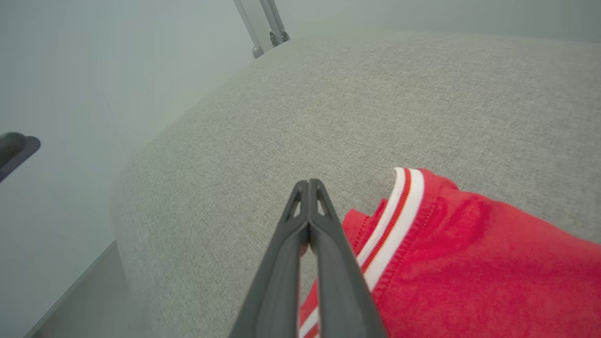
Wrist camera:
Prompt: What's the distance to pixel (57, 205) from the camera position, in inches?
Response: about 20.2 inches

Prompt: Could you estimate how far pixel (48, 107) is from the camera, in inches?
Response: about 18.2 inches

Prompt: how far away is pixel (142, 105) from the camera in this shot
In inches, please.
Response: about 23.8 inches

Prompt: What's the depth of pixel (194, 22) in this frame, in inches?
Response: about 25.7 inches

